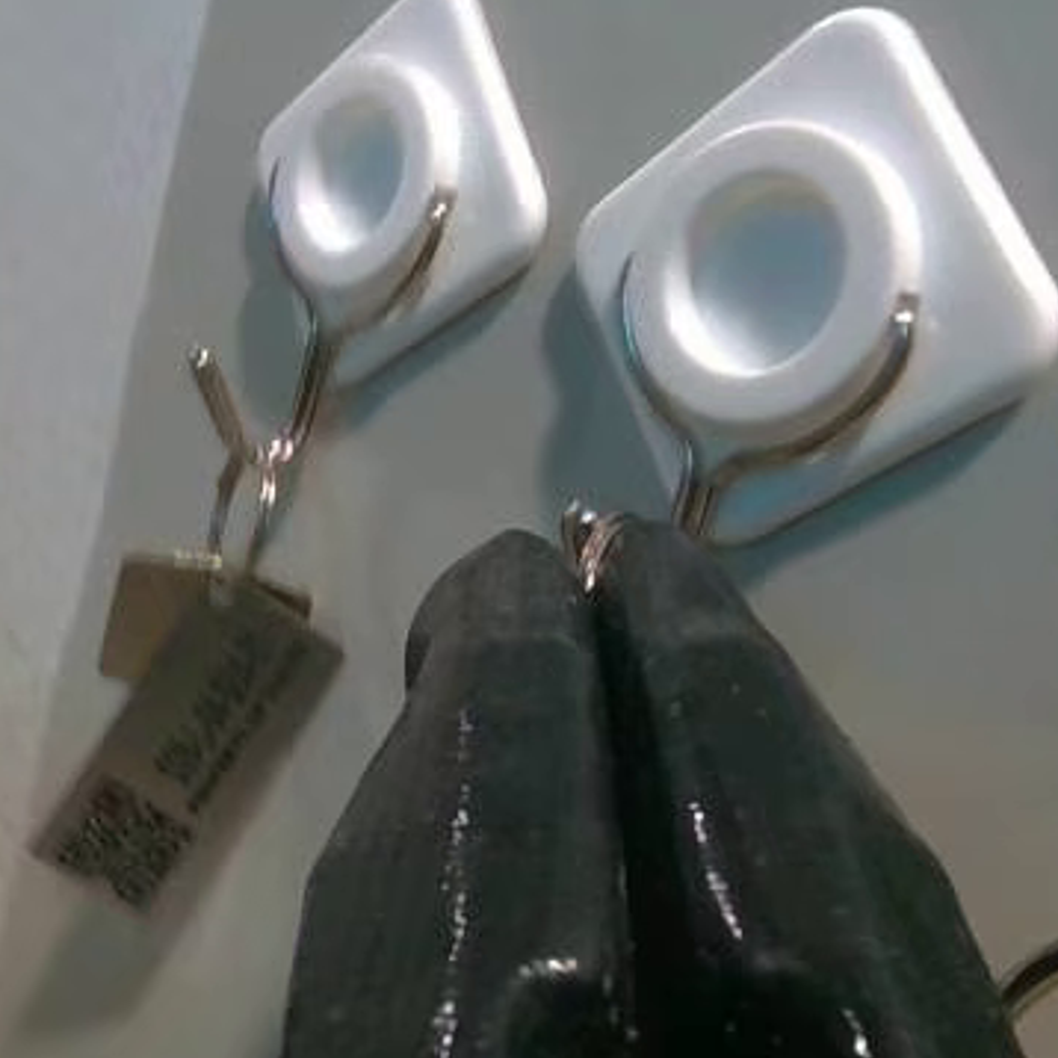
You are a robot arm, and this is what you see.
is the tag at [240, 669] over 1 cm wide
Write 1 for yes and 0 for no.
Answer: 1
